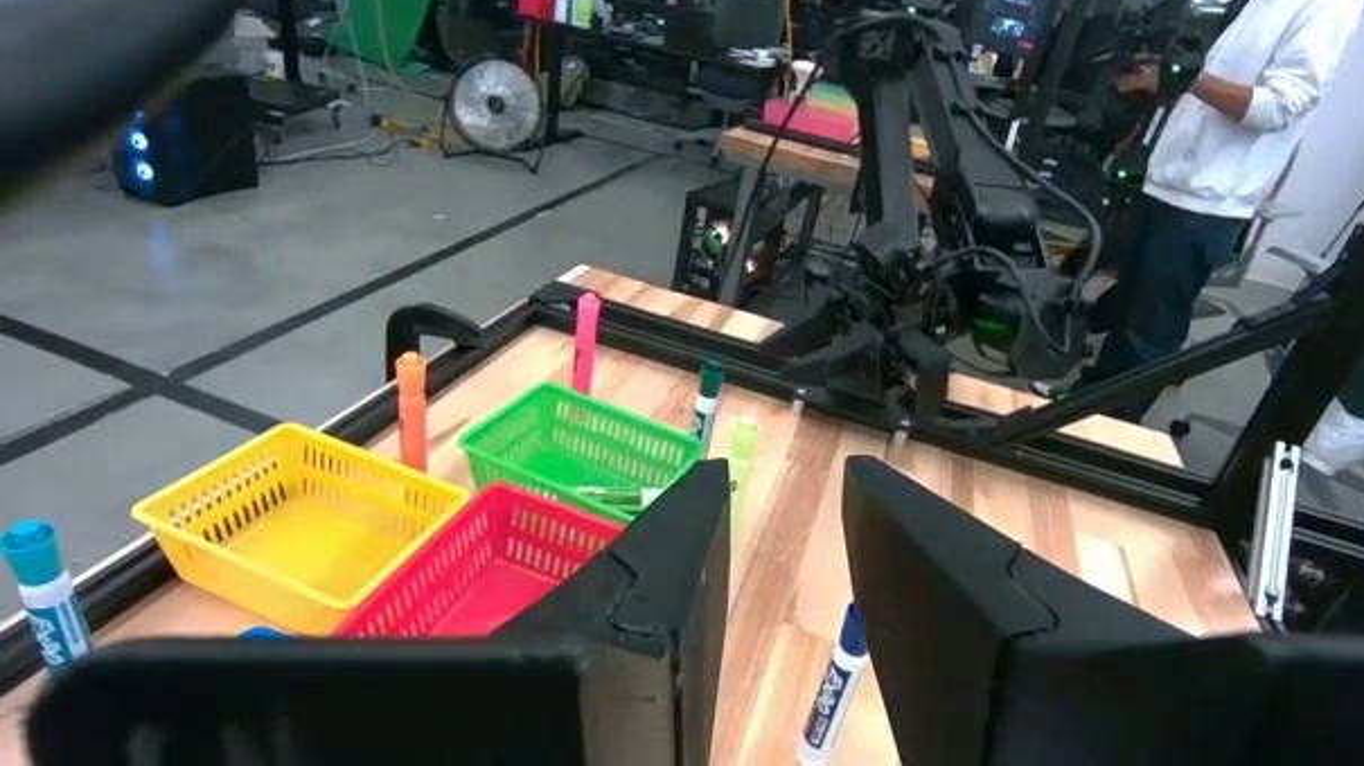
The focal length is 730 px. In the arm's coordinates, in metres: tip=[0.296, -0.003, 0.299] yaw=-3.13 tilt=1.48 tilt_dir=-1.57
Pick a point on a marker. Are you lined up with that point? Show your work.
Marker: pixel (57, 618)
Spot straight below the gripper: below the picture
Offset right in the picture ≈ -0.286 m
Offset up in the picture ≈ 0.159 m
Picture right, in the arm's axes = (cos(yaw), sin(yaw)) = (cos(-3.13), sin(-3.13)) = (-1.000, -0.012)
Picture up, in the arm's axes = (-sin(yaw), cos(yaw)) = (0.012, -1.000)
Move = offset right * picture right + offset up * picture up = -0.286 * (-1.000, -0.012) + 0.159 * (0.012, -1.000) = (0.288, -0.156) m
Target = tip + move = (0.296, -0.003) + (0.288, -0.156) = (0.584, -0.159) m
Length of the move = sqrt(0.288^2 + (-0.156)^2) = 0.328 m
Lined up (within 0.02 m)? 0.328 >= 0.02, so no
